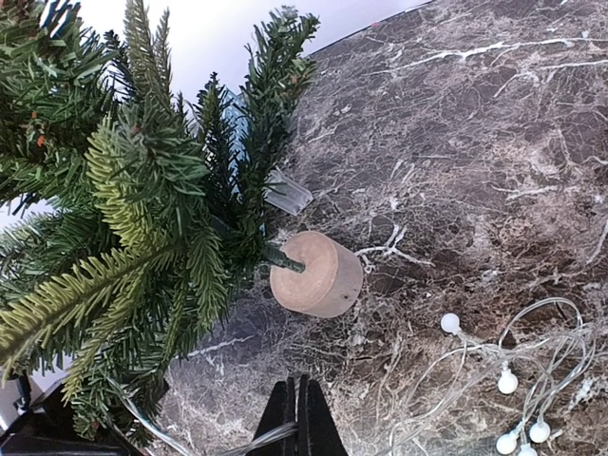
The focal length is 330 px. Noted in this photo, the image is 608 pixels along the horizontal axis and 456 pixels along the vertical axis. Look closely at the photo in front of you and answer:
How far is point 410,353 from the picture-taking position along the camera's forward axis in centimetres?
25.0

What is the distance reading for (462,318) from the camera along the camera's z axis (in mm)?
234

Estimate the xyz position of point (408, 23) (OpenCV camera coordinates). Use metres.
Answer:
(0.166, -0.300, 0.391)

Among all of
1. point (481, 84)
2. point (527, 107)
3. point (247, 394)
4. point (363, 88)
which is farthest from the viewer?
point (363, 88)

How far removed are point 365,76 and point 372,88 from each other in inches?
1.26

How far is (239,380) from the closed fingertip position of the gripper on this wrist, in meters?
0.300

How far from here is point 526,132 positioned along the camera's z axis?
243 mm

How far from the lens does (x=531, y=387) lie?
17.7 centimetres

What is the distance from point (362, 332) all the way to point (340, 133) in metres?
0.244

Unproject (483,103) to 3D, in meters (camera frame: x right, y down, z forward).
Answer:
(0.194, -0.130, 0.282)

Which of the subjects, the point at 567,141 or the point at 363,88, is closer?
the point at 567,141

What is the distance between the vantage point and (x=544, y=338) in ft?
0.603

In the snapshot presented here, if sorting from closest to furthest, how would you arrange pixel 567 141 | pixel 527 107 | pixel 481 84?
pixel 567 141 < pixel 527 107 < pixel 481 84

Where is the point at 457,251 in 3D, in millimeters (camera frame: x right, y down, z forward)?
(139, 19, 257)

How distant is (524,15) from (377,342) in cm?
41.8

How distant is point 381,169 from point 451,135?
85 millimetres

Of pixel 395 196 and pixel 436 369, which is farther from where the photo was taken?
pixel 395 196

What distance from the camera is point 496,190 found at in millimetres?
249

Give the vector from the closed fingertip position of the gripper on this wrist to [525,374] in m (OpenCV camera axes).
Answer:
(0.171, 0.057, 0.090)

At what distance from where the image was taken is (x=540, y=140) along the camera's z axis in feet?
0.760

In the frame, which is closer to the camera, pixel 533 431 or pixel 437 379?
pixel 533 431

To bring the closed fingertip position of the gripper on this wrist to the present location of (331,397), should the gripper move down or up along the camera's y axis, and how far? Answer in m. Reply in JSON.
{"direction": "down", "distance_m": 0.108}

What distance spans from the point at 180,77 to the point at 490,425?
763mm

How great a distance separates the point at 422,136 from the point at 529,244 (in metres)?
0.161

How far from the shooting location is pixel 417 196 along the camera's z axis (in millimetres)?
300

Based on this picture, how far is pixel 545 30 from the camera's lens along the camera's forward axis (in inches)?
9.77

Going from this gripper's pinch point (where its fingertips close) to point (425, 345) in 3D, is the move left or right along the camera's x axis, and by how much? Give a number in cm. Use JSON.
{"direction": "right", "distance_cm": 10.8}
